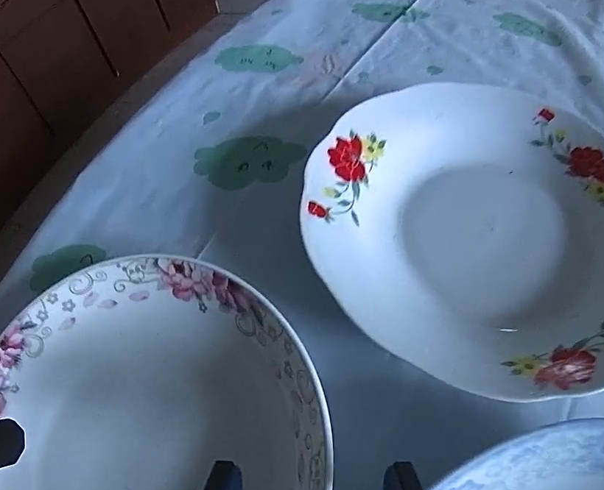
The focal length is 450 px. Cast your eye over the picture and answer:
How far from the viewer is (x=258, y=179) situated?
24.8 cm

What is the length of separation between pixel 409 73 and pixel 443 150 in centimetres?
9.6

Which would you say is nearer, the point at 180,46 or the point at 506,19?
the point at 506,19

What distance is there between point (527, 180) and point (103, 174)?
0.255 meters

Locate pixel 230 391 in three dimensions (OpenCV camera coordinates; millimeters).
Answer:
(-30, 59, 178)

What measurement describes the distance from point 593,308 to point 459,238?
6.9 centimetres

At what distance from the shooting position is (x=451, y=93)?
0.231 metres

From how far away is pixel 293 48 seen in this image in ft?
1.106

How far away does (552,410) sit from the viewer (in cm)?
15.1

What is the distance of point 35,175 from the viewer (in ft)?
5.457

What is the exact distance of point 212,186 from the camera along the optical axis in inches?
9.91

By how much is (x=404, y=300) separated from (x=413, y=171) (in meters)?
0.077

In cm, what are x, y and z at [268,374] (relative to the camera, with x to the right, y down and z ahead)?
(-1.3, 5.0, 16.9)

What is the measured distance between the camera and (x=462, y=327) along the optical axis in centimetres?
17.5

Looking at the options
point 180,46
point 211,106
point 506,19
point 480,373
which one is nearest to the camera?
point 480,373

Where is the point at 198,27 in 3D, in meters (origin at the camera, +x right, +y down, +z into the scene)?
(-0.553, -1.232, 2.259)

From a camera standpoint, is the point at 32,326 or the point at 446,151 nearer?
the point at 32,326

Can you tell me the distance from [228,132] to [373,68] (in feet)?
0.363

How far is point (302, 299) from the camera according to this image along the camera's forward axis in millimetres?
198

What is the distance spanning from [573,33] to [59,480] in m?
0.495

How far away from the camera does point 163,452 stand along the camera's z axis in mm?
164

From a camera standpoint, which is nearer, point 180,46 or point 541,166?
point 541,166

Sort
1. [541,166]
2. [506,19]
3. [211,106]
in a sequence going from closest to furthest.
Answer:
[541,166], [211,106], [506,19]
